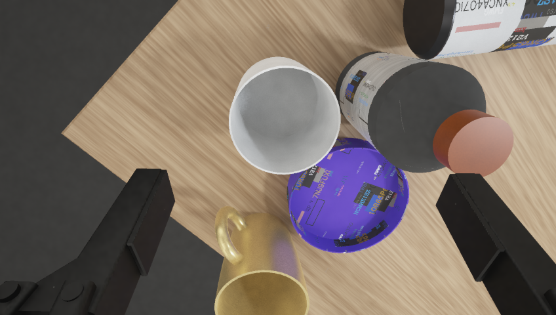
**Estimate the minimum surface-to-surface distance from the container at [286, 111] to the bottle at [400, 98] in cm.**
1.4 cm

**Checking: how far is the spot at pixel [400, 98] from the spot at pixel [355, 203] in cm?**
15.9 cm

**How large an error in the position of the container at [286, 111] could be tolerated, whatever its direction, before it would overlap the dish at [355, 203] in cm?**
2.0 cm

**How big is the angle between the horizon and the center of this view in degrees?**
67°

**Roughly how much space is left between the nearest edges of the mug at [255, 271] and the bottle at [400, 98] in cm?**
11.1 cm

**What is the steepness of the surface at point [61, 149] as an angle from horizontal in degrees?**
0°

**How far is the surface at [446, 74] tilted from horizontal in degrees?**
56°

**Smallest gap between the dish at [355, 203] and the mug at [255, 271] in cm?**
0.8 cm

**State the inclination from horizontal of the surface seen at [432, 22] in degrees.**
90°

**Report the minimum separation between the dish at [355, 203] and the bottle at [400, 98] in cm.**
1.2 cm

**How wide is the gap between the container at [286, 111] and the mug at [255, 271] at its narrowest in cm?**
5.9 cm

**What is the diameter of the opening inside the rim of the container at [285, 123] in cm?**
7.0 cm

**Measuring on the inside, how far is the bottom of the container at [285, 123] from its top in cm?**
7.1 cm

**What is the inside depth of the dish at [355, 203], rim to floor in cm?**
2.0 cm

